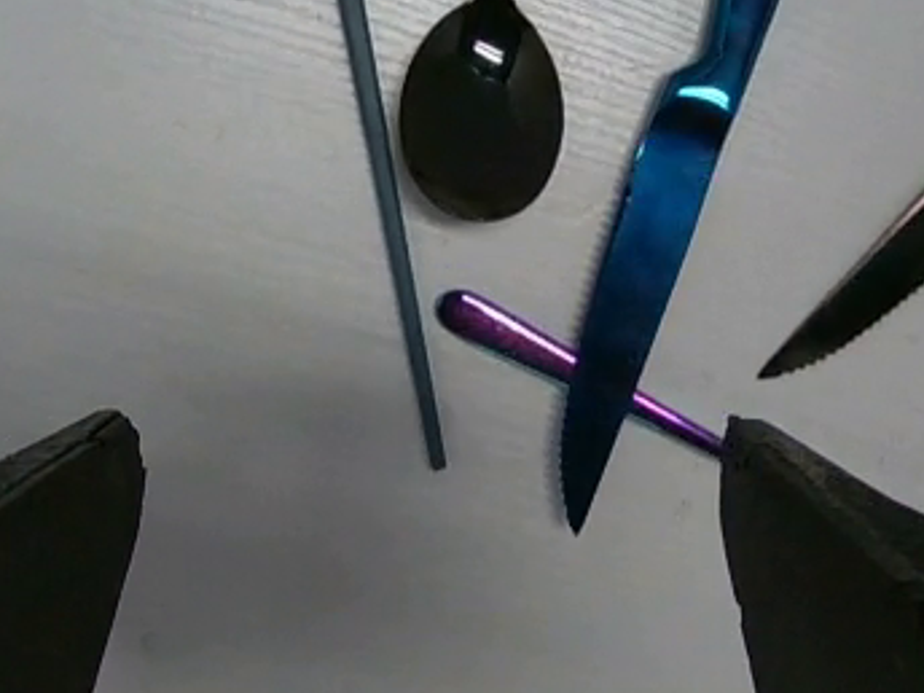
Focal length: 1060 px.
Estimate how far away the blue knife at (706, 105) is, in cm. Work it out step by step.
Physical size ~ 1.8 cm
Edges: (665, 90), (730, 114)
Size in pixels = sqrt((730 - 665)**2 + (114 - 90)**2) = 69 px
Depth = focal length * physical size / size in pixels = 1060 * 1.8 / 69 = 27.7 cm
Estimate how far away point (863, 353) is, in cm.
28.2
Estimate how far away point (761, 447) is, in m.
0.128
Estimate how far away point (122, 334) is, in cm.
25.6
